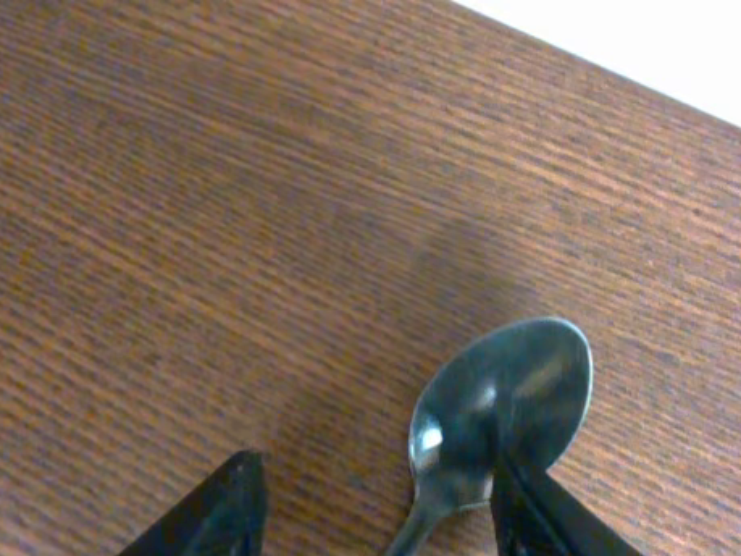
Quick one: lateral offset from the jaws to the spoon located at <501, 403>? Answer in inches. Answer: 0.9 inches to the right
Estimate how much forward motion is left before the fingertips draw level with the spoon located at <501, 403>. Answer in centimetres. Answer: 0.8 centimetres
